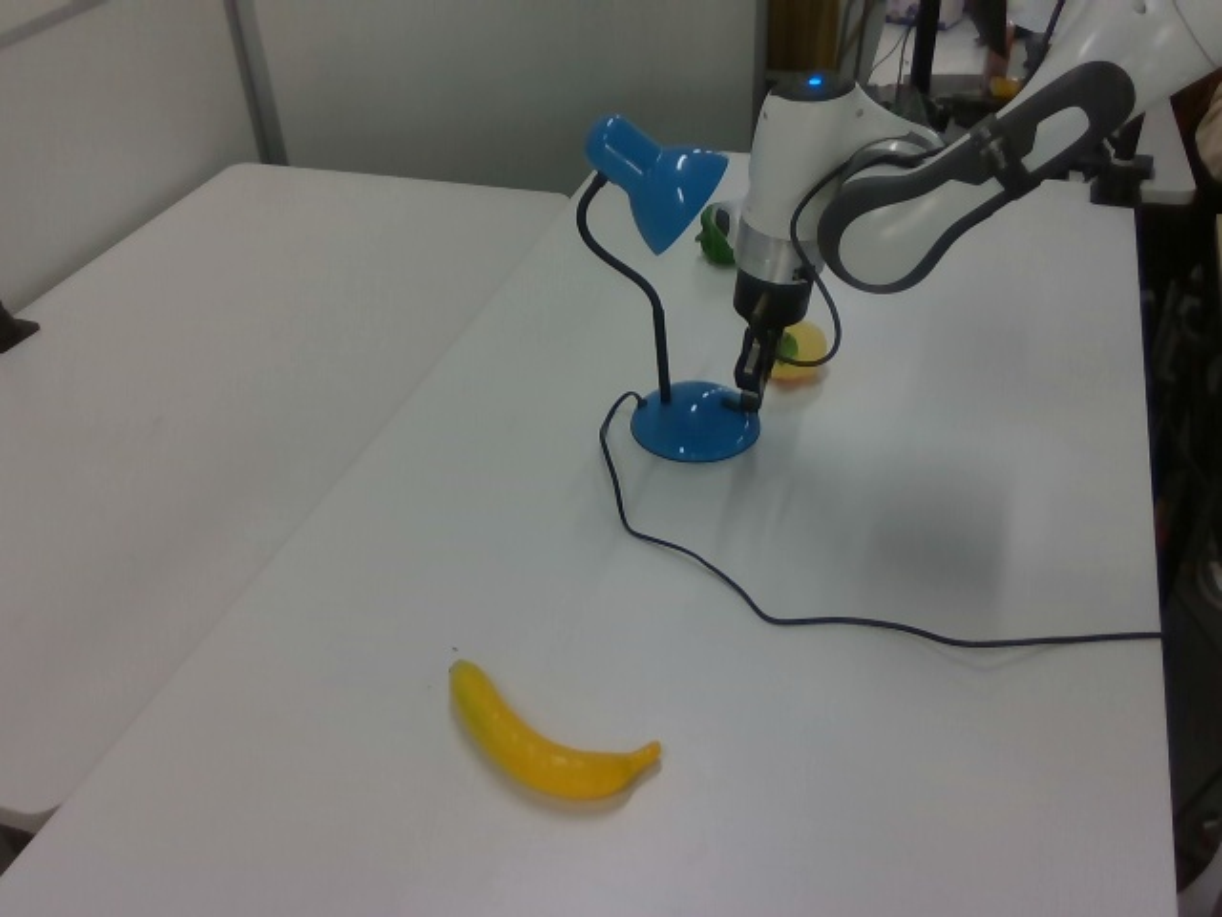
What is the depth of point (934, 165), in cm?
91.0
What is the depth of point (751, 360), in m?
1.134
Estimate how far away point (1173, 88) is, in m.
0.875
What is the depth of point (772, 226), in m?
1.046
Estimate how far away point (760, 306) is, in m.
1.108
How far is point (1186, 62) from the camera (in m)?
0.855
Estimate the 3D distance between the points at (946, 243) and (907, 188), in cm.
5.7
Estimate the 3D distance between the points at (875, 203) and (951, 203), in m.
0.058
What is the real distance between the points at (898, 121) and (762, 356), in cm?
25.4
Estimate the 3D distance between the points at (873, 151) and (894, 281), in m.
0.120
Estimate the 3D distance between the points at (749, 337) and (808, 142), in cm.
21.1
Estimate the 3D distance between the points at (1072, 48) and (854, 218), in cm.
19.7
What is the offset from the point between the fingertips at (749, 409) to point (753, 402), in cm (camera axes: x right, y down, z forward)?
0.1, -0.7, -2.5
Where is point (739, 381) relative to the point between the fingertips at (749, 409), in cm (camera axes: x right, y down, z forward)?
-1.9, -2.5, -8.2
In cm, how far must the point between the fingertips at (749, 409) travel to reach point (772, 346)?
10.1
